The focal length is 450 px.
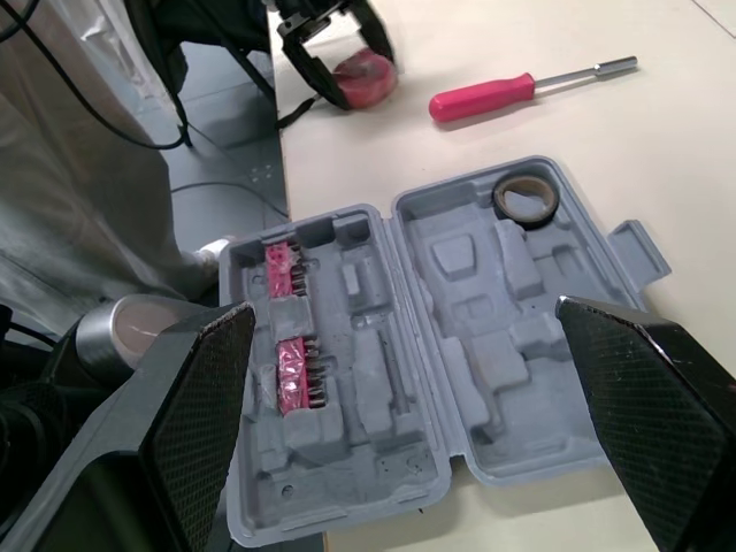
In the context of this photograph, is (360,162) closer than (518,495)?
No

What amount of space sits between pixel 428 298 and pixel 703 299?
16.1 cm

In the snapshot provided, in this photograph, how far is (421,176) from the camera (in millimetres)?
352

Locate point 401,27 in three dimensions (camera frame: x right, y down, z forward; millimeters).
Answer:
(33, -255, 456)

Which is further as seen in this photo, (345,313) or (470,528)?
(345,313)

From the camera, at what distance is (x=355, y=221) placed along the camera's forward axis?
0.320 metres

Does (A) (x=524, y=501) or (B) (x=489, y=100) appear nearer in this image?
(A) (x=524, y=501)

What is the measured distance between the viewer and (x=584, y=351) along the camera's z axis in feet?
0.303

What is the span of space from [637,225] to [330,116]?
0.267m

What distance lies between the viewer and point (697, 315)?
258 mm

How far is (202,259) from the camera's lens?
1.098 m

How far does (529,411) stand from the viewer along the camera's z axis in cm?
24.3

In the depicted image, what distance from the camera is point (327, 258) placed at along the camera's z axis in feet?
1.055

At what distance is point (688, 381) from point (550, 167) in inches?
11.05

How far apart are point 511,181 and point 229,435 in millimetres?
286

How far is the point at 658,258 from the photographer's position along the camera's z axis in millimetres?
250

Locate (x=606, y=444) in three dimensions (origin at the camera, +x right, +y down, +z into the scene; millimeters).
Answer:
(45, 32, 85)

